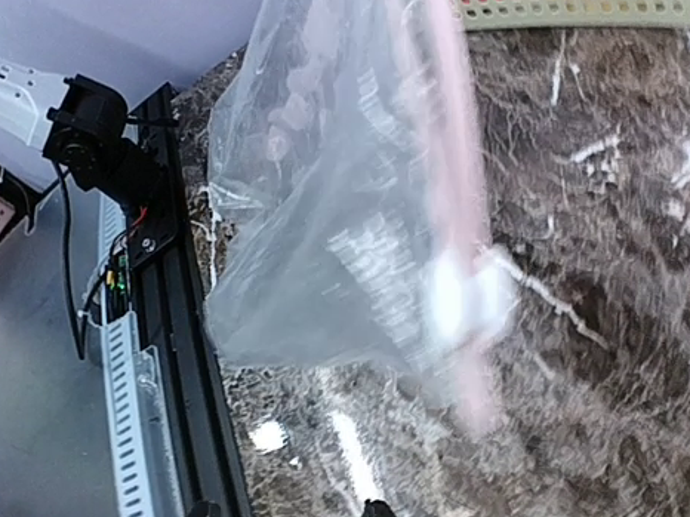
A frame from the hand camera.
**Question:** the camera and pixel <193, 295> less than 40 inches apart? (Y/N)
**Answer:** Y

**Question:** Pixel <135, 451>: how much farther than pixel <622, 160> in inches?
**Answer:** approximately 2.6 inches

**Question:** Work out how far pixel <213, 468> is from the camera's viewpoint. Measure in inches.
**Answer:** approximately 13.1 inches

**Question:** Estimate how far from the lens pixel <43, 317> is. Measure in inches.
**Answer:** approximately 20.8 inches

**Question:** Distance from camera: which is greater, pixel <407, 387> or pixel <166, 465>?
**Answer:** pixel <166, 465>

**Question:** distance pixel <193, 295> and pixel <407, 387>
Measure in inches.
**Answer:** approximately 8.5 inches

